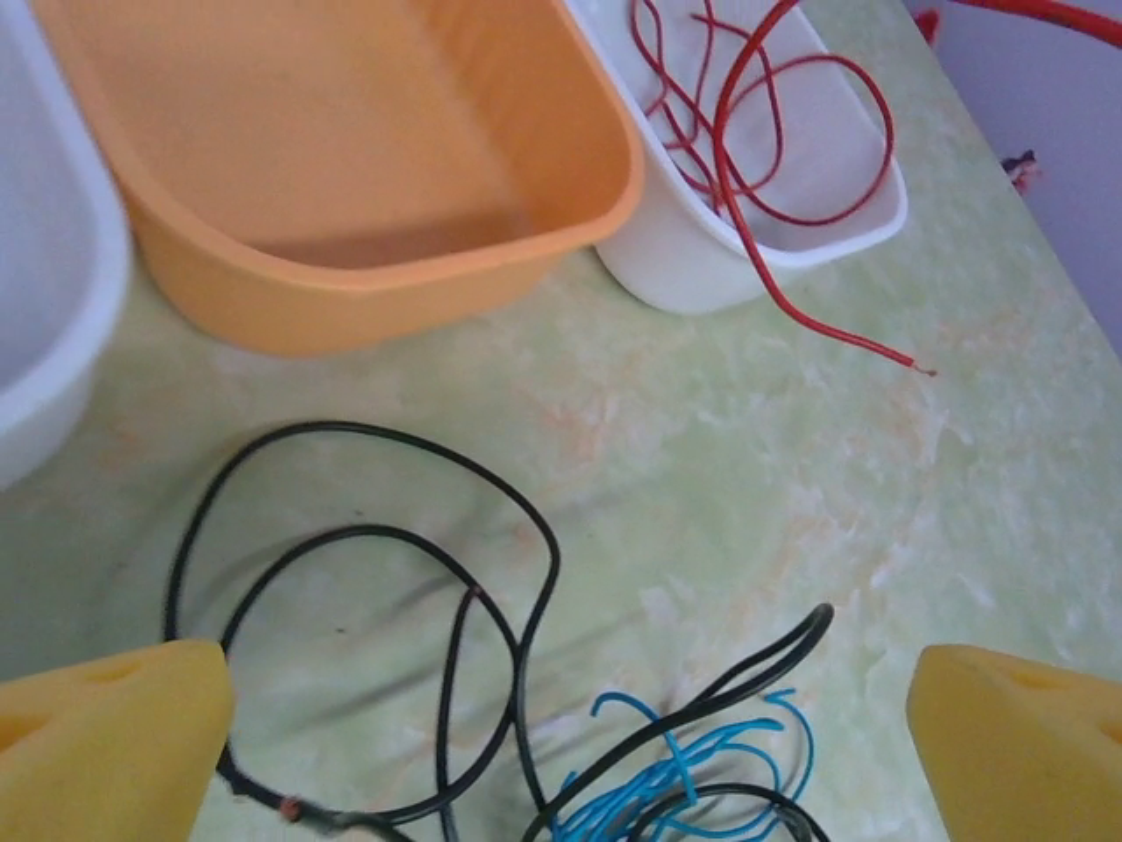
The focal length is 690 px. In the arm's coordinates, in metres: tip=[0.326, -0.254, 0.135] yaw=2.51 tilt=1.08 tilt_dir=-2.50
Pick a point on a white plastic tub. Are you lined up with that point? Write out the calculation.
White plastic tub: pixel (702, 265)
Going straight down, the gripper lands at: (363, 707)
Gap right in the picture ≈ 0.095 m
Gap up in the picture ≈ 0.160 m
Picture right, in the arm's axes = (cos(yaw), sin(yaw)) = (cos(2.51), sin(2.51)) = (-0.807, 0.590)
Picture up, in the arm's axes = (-sin(yaw), cos(yaw)) = (-0.590, -0.807)
Move = gap right * picture right + gap up * picture up = 0.095 * (-0.807, 0.590) + 0.160 * (-0.590, -0.807) = (-0.171, -0.073) m
Target = tip + move = (0.326, -0.254) + (-0.171, -0.073) = (0.155, -0.327) m
Distance to move = sqrt((-0.171)^2 + (-0.073)^2) = 0.186 m
Lined up (within 0.02 m)? 0.186 >= 0.02, so no
